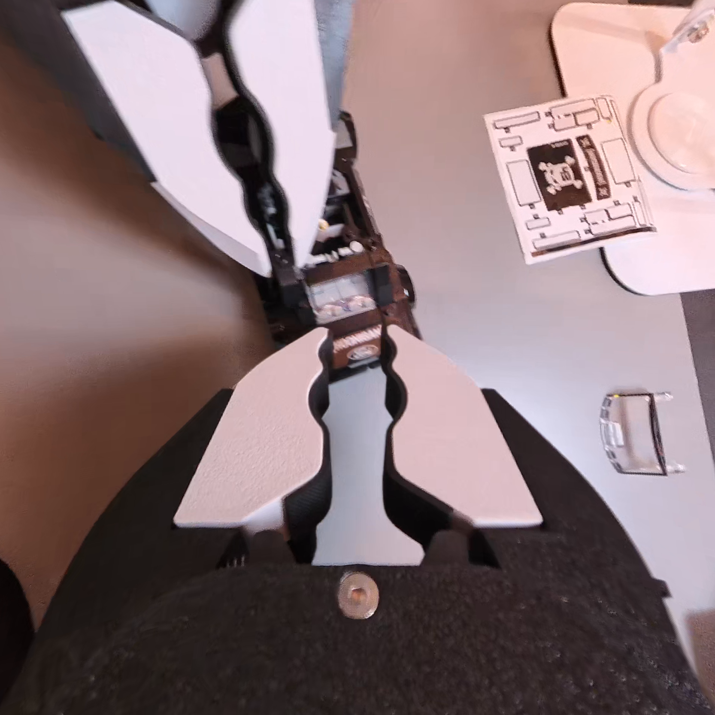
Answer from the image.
Point <306, 489> sits 69 millimetres from the camera.
distance from point <327, 43> to point <59, 119> is roughly 176 millimetres
Of point <713, 331> and point <53, 162>, the shallower in depth is point <53, 162>.
The distance of point <53, 162> from point <713, 331> is about 422 millimetres.
How much farther point <567, 444> is than point <299, 54> from the camera: 103 millimetres.
Of the two, point <59, 119> and point <327, 43>, the one nearest the camera is point <327, 43>.
